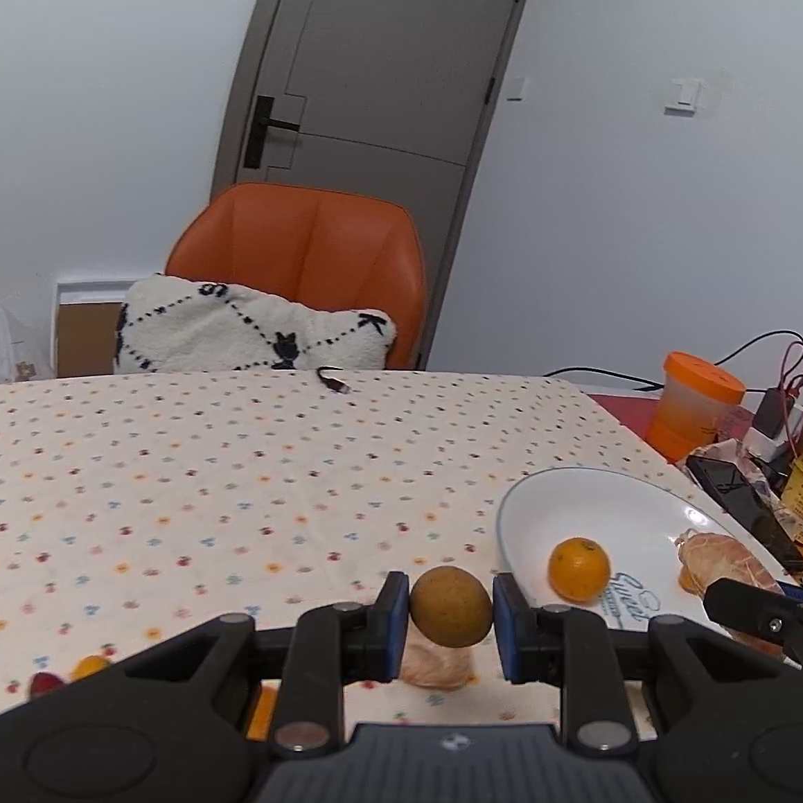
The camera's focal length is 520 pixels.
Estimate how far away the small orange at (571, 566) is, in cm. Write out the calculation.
True size ≈ 3.9 cm
Endpoints: (549, 557), (608, 583)
Size in pixels = √((608 - 549)² + (583 - 557)²) = 64 px
Depth = focal length · true size / size in pixels = 520 · 3.9 / 64 = 31.7 cm
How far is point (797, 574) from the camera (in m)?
0.408
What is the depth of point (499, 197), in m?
1.537
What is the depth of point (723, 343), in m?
0.943
